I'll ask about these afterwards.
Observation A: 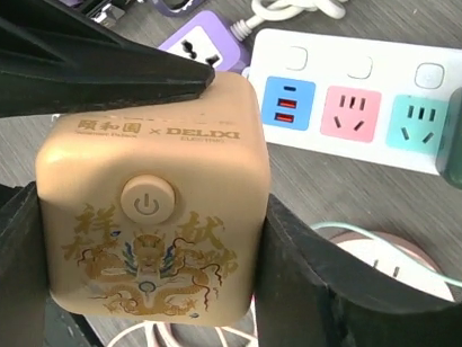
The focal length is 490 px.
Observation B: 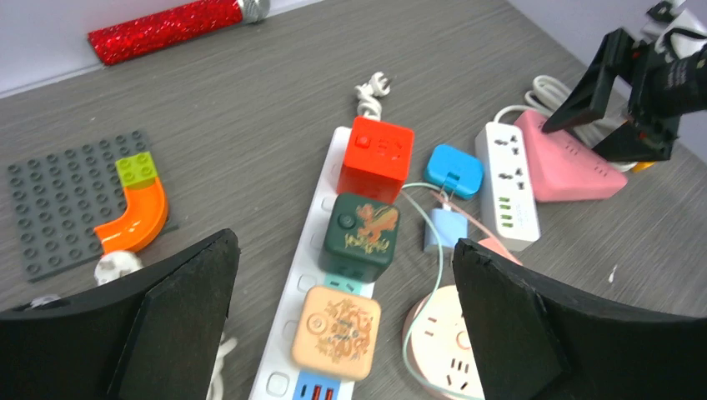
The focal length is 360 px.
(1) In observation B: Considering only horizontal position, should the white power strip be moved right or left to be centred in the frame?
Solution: Left.
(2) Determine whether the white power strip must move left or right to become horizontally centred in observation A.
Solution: Left.
